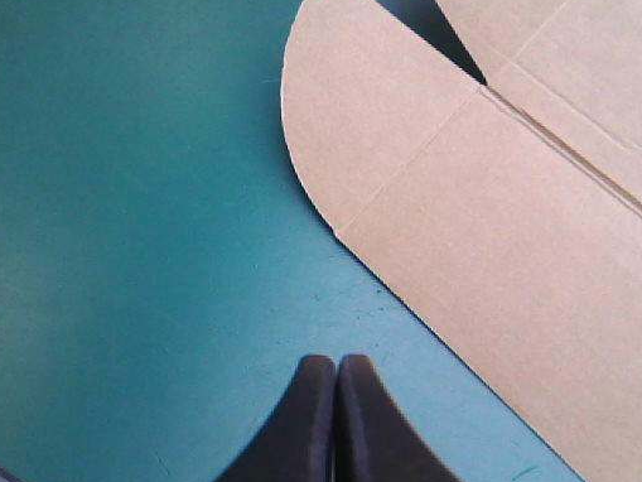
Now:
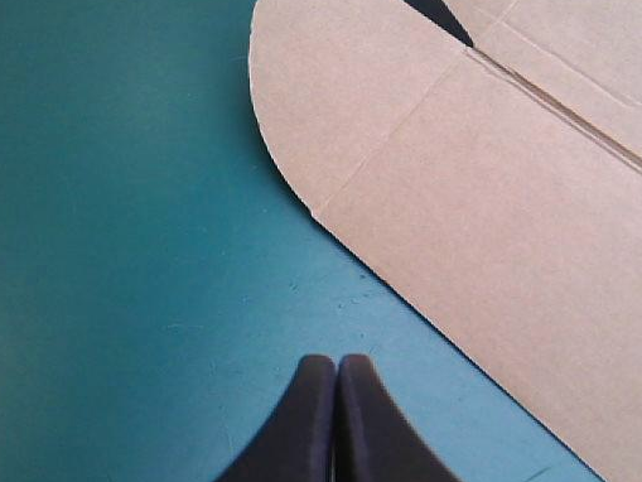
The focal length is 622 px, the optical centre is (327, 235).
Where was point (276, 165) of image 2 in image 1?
[304, 188]
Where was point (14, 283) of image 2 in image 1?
[74, 288]
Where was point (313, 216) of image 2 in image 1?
[336, 235]
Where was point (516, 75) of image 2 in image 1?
[524, 113]
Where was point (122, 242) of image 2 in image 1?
[167, 254]
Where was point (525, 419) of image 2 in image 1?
[517, 424]
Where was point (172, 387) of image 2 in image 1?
[211, 386]
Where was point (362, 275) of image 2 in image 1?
[379, 291]
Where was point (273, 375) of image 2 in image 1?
hidden
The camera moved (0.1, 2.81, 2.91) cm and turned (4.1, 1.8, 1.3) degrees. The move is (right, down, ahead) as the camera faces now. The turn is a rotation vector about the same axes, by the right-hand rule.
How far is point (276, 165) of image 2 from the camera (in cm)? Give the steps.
In image 1: (304, 188)
Lens distortion: small
With the camera's turn undone = (304, 188) rotated by (-4.1, -1.8, -1.3) degrees = (284, 233)
Shift in y = 233 - 165 = 68 px
Pixels from centre = 233 - 235 = -2 px
Depth = (focal length * move down - pixels from centre * move ahead) / shift = (622 * 2.81 - (-2) * 2.91) / 68 = (1747.82 - (-5.82)) / 68 = 1753.64 / 68 = 25.8 cm
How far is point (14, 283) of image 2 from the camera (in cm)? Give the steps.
In image 1: (74, 288)
Lens distortion: small
With the camera's turn undone = (74, 288) rotated by (-4.1, -1.8, -1.3) degrees = (50, 340)
Shift in y = 340 - 283 = 57 px
Pixels from centre = 340 - 235 = 105 px
Depth = (focal length * move down - pixels from centre * move ahead) / shift = (622 * 2.81 - 105 * 2.91) / 57 = (1747.82 - 305.55) / 57 = 1442.27 / 57 = 25.3 cm
